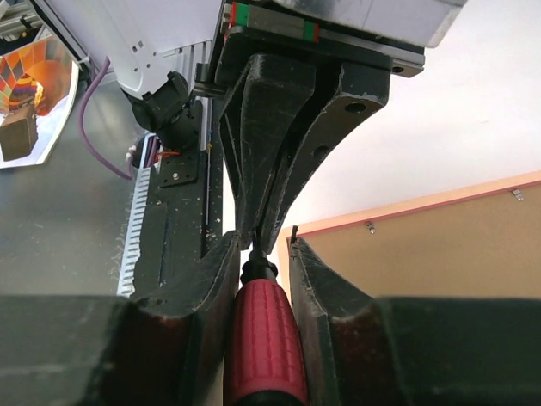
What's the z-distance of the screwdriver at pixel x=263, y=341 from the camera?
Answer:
Somewhere near 9.0 centimetres.
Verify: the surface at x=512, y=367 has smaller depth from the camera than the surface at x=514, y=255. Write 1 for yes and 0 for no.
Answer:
1
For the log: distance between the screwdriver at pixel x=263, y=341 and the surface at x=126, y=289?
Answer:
About 44.8 centimetres, straight-line.
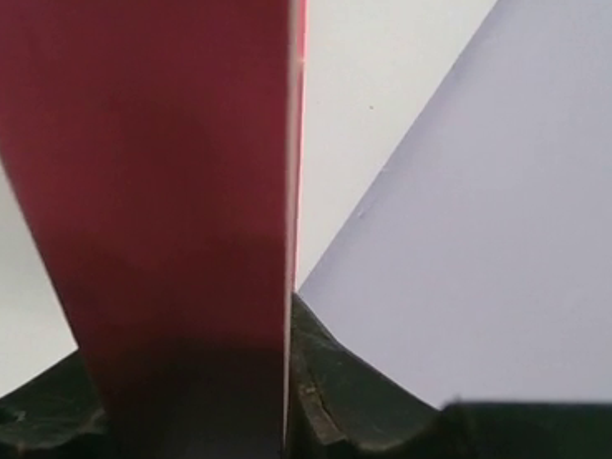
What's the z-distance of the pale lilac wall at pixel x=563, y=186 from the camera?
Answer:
Somewhere near 52.5 centimetres.
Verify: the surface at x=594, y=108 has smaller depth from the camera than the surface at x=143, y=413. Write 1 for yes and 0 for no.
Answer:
0
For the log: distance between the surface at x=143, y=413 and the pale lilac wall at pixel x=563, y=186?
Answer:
About 50.3 centimetres, straight-line.
